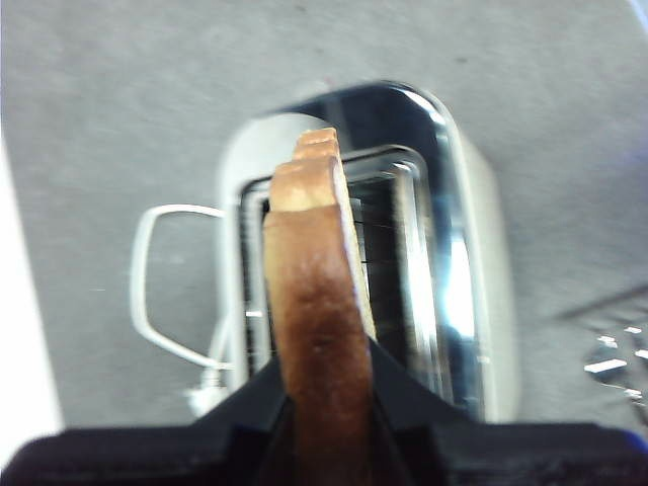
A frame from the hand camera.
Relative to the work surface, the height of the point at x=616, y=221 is 0 cm.
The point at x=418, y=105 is 18 cm above the work surface.
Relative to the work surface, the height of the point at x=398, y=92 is 18 cm.
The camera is 41 cm above the work surface.
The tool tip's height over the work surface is 30 cm.
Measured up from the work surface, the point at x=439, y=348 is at 18 cm.
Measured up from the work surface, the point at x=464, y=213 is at 17 cm.
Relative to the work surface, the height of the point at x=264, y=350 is 18 cm.
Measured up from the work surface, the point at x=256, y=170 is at 18 cm.
